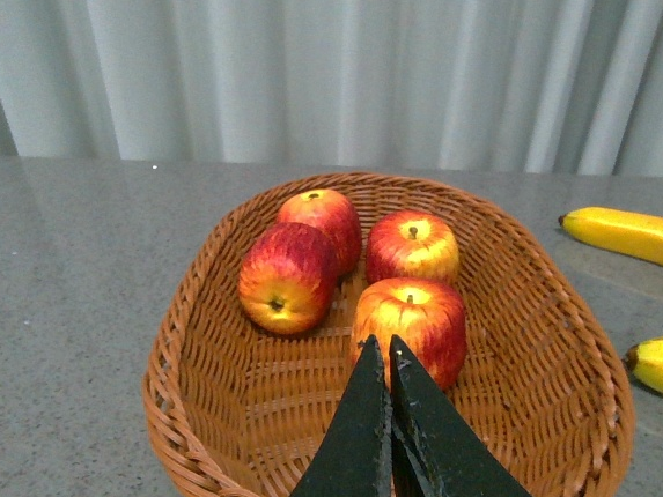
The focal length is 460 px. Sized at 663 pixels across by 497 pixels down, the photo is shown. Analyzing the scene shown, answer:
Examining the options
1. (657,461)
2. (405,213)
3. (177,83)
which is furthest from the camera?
(177,83)

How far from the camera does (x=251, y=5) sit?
0.558m

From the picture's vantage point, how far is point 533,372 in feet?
0.876

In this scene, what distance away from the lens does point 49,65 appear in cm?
60.9

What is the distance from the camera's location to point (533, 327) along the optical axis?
0.284m

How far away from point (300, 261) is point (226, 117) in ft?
1.293

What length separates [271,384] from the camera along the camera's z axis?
287mm

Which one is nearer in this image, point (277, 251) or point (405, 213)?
point (277, 251)

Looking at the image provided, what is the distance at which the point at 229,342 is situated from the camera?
0.293 meters

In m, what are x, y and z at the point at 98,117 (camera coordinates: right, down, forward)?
(-0.339, -0.191, 0.668)

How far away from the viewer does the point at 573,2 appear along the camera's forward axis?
1.744ft

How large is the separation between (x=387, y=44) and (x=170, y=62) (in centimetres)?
28.8

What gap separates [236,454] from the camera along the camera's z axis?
23.0cm

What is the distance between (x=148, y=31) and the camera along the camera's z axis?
585mm

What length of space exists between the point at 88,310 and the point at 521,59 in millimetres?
570

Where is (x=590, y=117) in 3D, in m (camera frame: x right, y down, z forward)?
(0.350, -0.177, 0.617)

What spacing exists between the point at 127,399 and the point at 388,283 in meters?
0.178

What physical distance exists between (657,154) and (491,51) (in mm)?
276

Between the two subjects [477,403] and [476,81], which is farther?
[476,81]

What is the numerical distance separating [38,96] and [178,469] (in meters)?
0.633

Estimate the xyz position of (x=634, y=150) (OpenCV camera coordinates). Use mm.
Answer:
(419, -135, 631)

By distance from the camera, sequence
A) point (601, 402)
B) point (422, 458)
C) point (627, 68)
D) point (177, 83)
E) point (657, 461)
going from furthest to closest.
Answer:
1. point (177, 83)
2. point (627, 68)
3. point (657, 461)
4. point (601, 402)
5. point (422, 458)

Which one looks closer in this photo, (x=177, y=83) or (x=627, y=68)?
(x=627, y=68)
